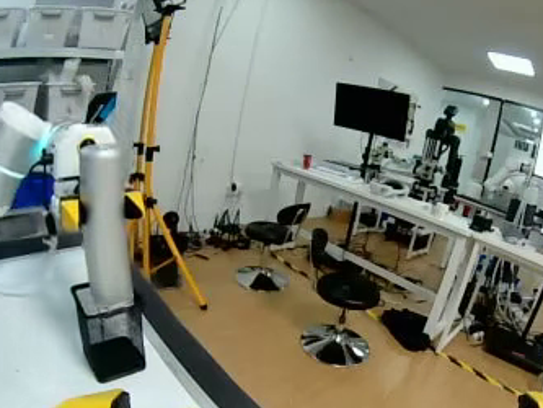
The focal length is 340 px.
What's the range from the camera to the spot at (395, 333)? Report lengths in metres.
Approx. 1.85 meters.

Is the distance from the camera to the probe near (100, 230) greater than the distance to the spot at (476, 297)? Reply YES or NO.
NO.

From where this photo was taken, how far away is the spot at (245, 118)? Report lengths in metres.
Approx. 3.00 meters.

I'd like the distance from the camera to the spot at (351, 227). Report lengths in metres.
Approx. 2.98 meters.

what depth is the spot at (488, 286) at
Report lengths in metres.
Approx. 2.25 meters.

